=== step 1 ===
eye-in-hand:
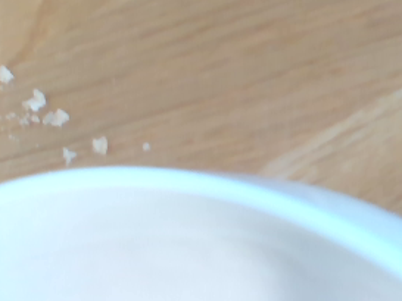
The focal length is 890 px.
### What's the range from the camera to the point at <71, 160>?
20.3 centimeters

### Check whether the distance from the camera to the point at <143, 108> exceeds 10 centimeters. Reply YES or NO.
YES

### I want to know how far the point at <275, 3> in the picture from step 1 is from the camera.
18.5 centimeters

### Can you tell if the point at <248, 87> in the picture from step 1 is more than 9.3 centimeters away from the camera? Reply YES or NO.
YES

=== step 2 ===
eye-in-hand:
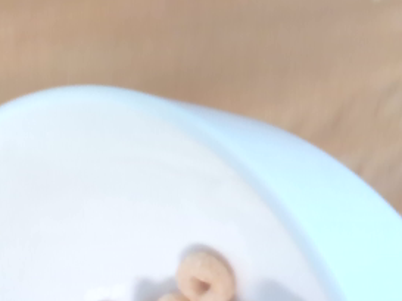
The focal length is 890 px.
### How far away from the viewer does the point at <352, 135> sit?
32.8 centimeters

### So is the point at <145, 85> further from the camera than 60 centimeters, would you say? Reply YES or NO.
NO

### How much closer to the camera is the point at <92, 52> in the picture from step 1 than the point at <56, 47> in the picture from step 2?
14.4 centimeters

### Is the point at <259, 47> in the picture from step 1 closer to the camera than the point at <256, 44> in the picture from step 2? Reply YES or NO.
YES

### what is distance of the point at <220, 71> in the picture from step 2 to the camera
33.9 centimeters

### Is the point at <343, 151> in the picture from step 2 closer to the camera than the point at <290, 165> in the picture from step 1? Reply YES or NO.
NO

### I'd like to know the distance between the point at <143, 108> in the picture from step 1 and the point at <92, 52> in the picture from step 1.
1.9 centimeters

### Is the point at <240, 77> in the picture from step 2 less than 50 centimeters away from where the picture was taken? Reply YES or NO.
YES

